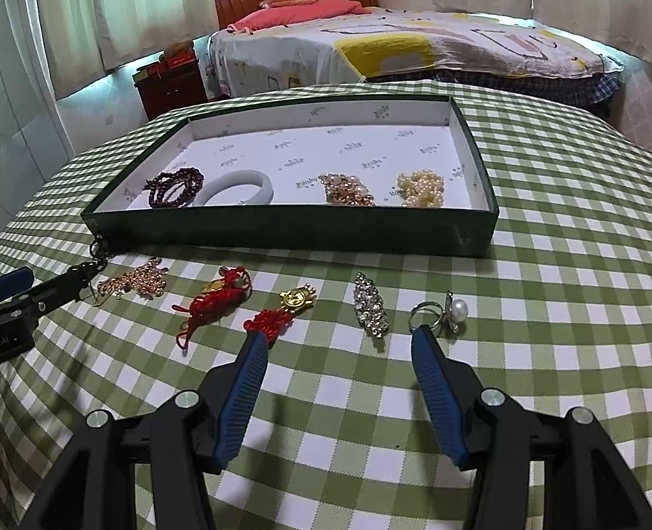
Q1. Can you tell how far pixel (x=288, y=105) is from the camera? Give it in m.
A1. 0.342 metres

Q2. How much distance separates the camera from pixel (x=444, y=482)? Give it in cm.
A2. 10.2 centimetres

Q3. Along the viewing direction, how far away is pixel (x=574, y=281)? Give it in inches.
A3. 6.1 inches

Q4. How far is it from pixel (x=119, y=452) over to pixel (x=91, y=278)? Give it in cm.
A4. 22.5 centimetres

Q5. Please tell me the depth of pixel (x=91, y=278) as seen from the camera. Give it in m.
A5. 0.221 metres

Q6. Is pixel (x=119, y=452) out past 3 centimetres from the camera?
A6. yes

